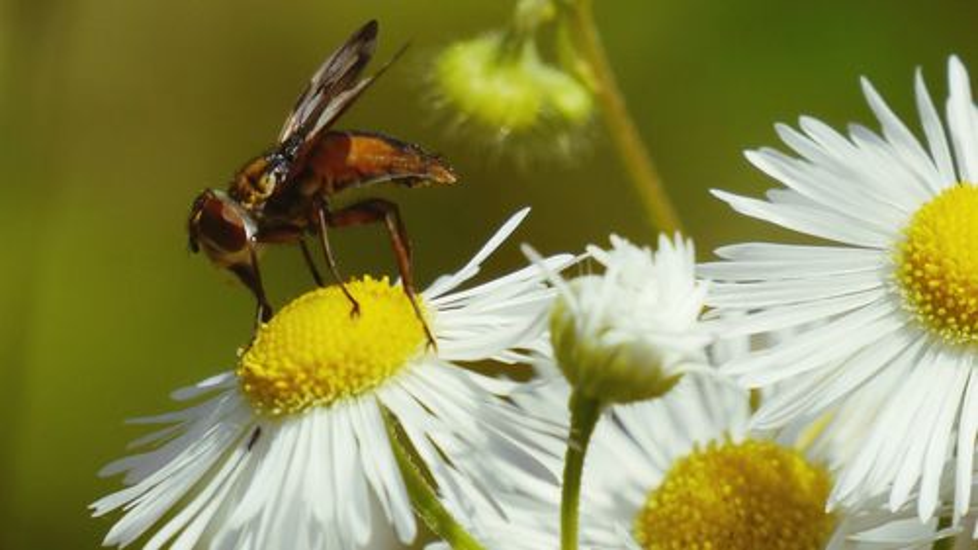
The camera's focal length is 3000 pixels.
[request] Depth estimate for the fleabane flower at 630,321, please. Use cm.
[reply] 10.1
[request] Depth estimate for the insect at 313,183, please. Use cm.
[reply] 11.9
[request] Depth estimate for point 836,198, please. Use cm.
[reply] 11.4
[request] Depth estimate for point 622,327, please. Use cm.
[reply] 10.1
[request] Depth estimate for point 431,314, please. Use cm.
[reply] 11.7
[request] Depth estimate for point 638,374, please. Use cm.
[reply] 10.1
